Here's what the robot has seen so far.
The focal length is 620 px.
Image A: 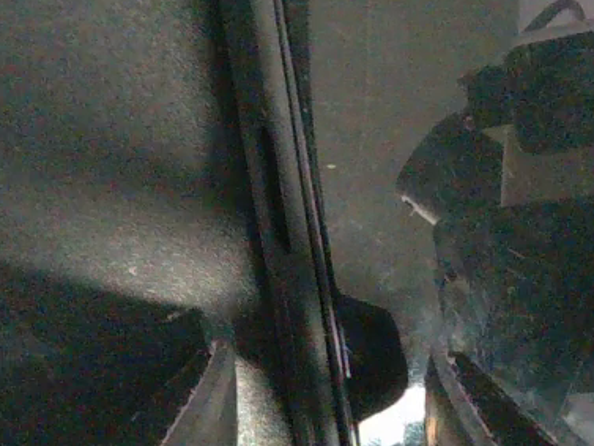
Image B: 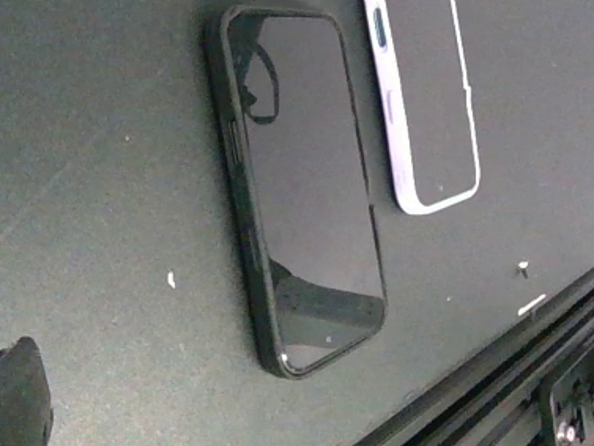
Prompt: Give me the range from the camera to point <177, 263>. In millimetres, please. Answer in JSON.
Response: {"answer_mm": 227}

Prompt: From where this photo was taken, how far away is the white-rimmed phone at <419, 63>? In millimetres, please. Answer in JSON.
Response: {"answer_mm": 322}

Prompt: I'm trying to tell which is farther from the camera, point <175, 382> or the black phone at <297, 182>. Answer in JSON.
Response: {"answer": "black phone at <297, 182>"}

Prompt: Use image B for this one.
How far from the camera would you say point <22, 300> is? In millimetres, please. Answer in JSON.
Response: {"answer_mm": 189}

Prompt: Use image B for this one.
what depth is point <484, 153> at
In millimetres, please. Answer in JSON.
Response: {"answer_mm": 392}

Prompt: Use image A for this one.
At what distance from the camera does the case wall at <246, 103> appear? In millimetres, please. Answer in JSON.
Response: {"answer_mm": 86}

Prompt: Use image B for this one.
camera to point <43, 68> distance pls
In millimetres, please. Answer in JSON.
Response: {"answer_mm": 193}

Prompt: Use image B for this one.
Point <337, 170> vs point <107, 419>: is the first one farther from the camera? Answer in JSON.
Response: {"answer": true}

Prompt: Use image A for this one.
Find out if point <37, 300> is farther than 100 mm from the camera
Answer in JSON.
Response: {"answer": false}

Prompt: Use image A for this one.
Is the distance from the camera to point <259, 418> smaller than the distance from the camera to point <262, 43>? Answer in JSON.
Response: {"answer": false}

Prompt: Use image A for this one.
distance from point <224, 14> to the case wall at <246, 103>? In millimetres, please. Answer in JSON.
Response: {"answer_mm": 13}

